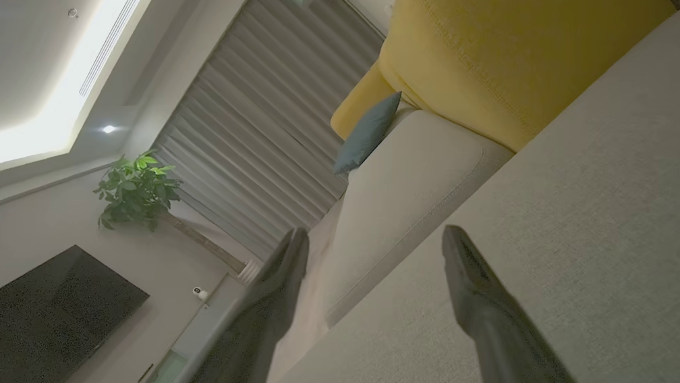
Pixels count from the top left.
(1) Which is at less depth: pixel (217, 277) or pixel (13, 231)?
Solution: pixel (13, 231)
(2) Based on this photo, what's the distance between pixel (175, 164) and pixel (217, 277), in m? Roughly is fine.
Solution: 1.5
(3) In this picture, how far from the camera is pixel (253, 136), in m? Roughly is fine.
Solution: 4.1
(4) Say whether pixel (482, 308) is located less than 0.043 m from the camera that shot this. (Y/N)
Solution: N
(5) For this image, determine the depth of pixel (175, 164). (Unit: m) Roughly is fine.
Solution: 4.3
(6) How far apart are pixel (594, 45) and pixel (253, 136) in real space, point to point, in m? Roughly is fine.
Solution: 3.9
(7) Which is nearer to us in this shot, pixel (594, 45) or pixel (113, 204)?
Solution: pixel (594, 45)
